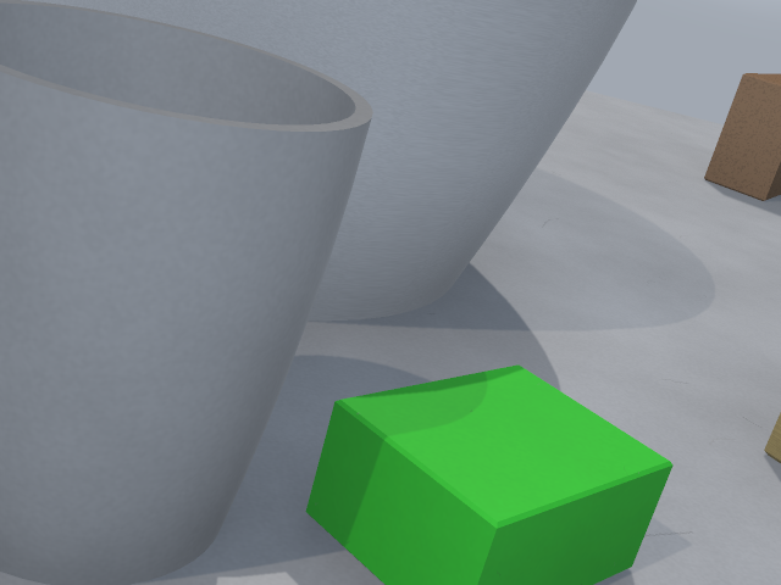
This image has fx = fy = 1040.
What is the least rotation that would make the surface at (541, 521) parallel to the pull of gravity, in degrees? About 0 deg.
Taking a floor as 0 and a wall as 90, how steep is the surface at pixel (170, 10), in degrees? About 76 deg.
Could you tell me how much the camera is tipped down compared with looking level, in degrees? About 21 deg.
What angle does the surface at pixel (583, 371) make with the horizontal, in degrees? About 0 deg.
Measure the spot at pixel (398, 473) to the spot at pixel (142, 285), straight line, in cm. About 5 cm.
